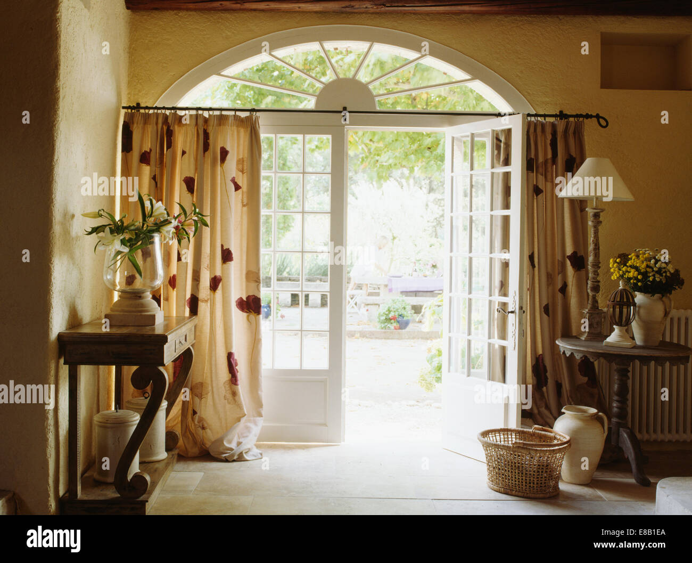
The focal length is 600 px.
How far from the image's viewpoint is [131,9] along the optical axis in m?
4.10

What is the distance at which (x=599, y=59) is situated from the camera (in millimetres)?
4254

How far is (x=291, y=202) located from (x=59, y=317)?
1.82 m

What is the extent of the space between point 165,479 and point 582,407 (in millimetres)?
2541

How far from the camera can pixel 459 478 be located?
11.9 ft

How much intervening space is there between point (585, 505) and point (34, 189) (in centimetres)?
331

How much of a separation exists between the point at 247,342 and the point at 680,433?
124 inches

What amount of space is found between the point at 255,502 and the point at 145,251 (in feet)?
4.90

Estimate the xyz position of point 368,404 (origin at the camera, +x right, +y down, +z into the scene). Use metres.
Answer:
(0.22, 1.17, 5.68)

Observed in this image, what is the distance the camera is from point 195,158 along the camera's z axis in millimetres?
4066

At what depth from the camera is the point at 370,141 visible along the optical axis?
23.7 ft

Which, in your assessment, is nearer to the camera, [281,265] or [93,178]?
[93,178]

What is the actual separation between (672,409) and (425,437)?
69.7 inches

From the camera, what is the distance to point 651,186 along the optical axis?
4285 mm

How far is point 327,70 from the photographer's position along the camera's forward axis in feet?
20.6

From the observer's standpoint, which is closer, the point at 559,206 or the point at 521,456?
the point at 521,456

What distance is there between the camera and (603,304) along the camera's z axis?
4289 mm

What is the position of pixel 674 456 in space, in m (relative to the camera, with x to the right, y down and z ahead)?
(2.21, 1.18, 4.01)

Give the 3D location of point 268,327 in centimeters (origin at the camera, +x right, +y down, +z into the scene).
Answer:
(-56, 33, 427)

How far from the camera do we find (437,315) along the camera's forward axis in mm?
7395

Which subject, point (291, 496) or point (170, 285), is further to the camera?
point (170, 285)
